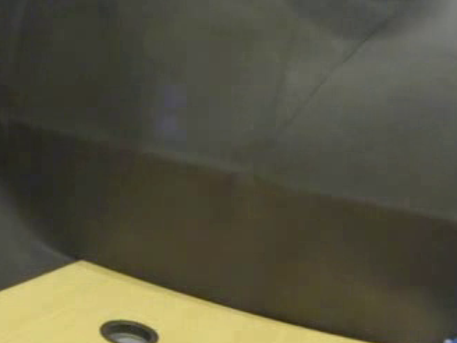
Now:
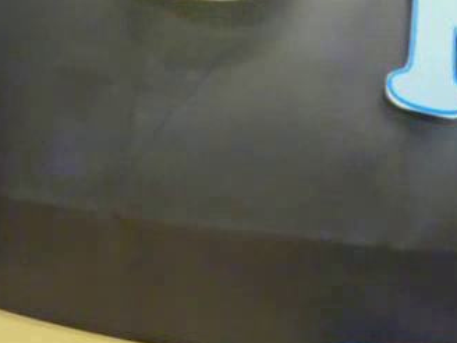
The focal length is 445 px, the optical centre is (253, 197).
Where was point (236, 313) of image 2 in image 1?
[368, 292]
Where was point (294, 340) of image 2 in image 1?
[422, 327]
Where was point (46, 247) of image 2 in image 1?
[177, 209]
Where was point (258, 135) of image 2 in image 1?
[413, 111]
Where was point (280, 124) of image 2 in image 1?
[436, 102]
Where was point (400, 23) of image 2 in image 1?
out of view
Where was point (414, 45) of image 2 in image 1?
out of view
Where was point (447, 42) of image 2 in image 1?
out of view
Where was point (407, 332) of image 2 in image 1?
out of view
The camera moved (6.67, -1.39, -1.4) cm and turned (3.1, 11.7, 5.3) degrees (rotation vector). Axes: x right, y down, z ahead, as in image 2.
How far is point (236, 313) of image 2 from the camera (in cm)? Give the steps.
Same point in image 1: (368, 292)
Lens distortion: too large to triangulate
Depth by eye ≈ 53.3 cm
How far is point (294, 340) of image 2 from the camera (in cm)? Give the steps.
Same point in image 1: (422, 327)
Lens distortion: too large to triangulate
Depth by eye ≈ 53.3 cm
